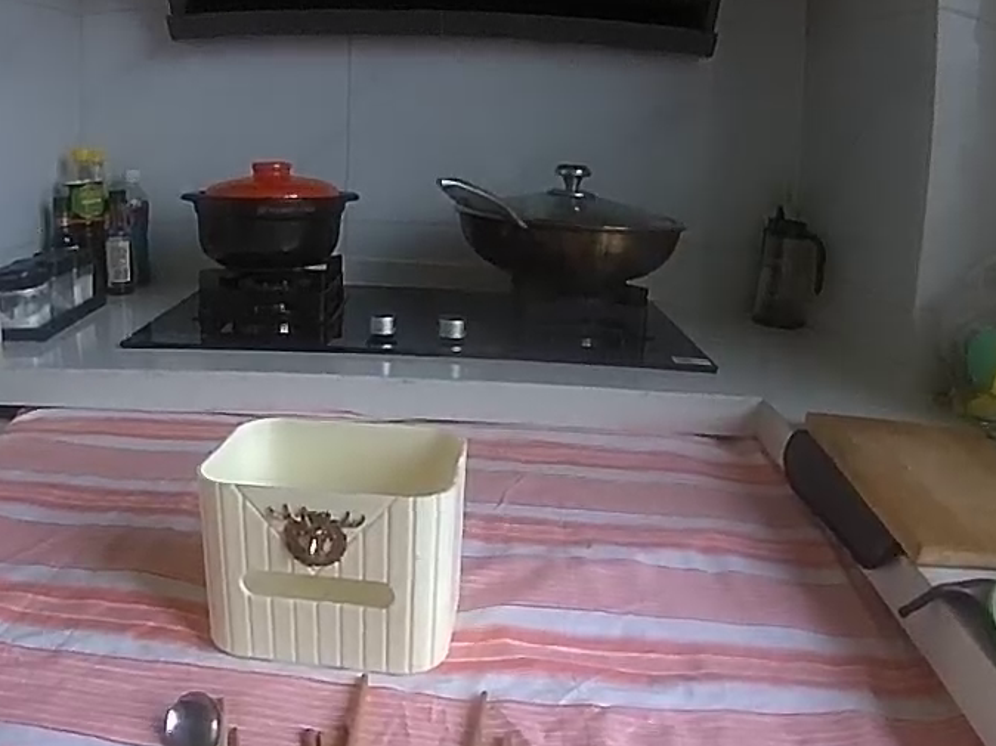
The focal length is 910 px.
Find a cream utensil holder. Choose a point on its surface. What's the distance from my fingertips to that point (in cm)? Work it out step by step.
Where the fingertips would meet: at (406, 741), depth ~ 12.9 cm
Cream utensil holder: at (328, 520), depth ~ 53.5 cm
Ahead = object depth - fingertip depth = 53.5 - 12.9 = 40.6 cm
Right of the fingertips ~ -4.2 cm
Down from the fingertips ~ -1.9 cm
Straight-line distance = sqrt(ahead**2 + right**2 + down**2) = sqrt(40.6**2 + (-4.2)**2 + (-1.9)**2) = 40.9 cm
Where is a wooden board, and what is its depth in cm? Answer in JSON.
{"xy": [952, 494], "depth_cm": 67.1}
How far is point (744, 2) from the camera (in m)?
1.29
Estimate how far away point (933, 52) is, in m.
0.88
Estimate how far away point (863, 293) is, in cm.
114.2
